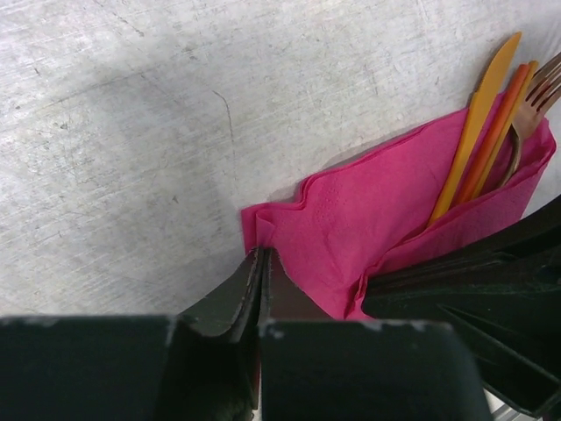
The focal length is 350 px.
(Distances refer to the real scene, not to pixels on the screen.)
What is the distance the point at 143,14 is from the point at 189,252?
0.09 metres

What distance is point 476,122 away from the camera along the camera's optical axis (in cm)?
17.5

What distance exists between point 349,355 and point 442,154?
0.17 metres

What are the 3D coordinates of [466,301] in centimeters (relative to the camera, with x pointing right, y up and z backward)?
(7.6, -3.5, -13.9)

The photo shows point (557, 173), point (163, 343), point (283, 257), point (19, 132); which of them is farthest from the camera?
point (557, 173)

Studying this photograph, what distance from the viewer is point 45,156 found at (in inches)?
4.46

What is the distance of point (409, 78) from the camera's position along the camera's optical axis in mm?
157

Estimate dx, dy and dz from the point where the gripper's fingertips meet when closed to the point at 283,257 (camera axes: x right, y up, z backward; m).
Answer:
(0.007, -0.002, -0.004)

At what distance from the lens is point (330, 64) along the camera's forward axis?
0.14 m

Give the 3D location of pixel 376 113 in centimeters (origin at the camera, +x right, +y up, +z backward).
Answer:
(4.4, 4.6, -15.6)

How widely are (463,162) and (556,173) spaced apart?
0.09 metres

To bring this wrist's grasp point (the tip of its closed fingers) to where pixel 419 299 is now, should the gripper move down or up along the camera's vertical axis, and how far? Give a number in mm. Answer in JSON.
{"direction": "down", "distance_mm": 20}

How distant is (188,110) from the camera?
0.13 meters

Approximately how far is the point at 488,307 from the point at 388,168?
0.235 ft

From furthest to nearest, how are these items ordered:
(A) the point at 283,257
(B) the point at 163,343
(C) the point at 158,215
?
(A) the point at 283,257, (C) the point at 158,215, (B) the point at 163,343

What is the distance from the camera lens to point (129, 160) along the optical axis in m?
0.12

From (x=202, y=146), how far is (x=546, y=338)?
5.98 inches

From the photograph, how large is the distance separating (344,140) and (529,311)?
98mm

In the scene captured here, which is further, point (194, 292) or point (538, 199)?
point (538, 199)

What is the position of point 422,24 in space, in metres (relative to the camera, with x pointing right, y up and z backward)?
(0.064, 0.084, -0.152)

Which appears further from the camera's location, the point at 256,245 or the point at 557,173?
the point at 557,173

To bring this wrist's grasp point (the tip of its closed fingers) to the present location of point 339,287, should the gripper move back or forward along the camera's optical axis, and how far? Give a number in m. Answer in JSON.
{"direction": "forward", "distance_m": 0.019}

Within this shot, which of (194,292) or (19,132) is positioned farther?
(194,292)

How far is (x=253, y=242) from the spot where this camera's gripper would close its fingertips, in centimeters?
0.8

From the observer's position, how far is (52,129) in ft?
0.37

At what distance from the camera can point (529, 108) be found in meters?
0.19

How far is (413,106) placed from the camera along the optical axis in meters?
0.16
